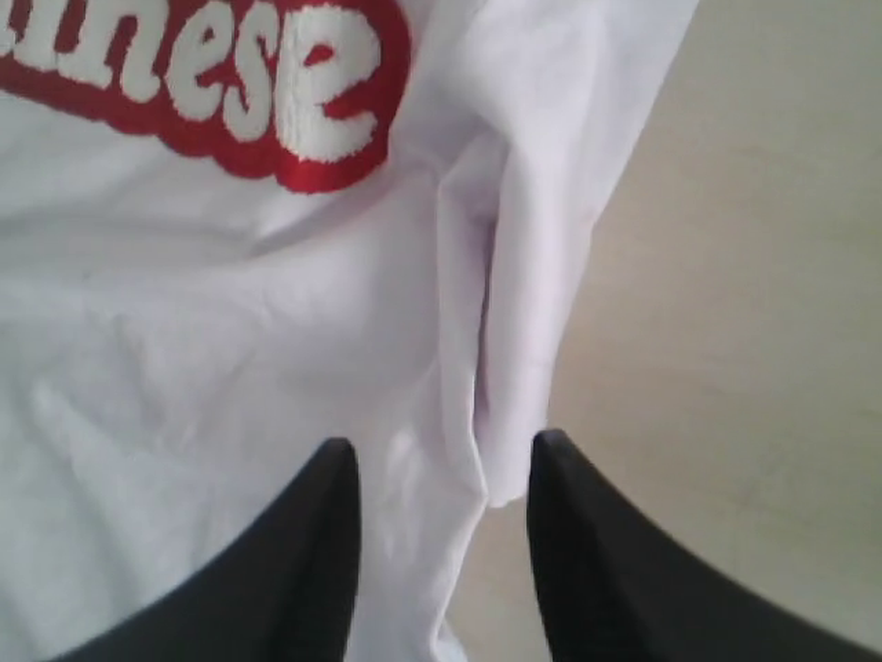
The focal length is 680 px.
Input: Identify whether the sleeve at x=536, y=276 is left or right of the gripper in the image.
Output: right
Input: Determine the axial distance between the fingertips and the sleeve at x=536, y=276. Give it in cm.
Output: 10
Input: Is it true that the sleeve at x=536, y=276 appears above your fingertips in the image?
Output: yes
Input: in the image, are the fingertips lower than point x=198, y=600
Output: no
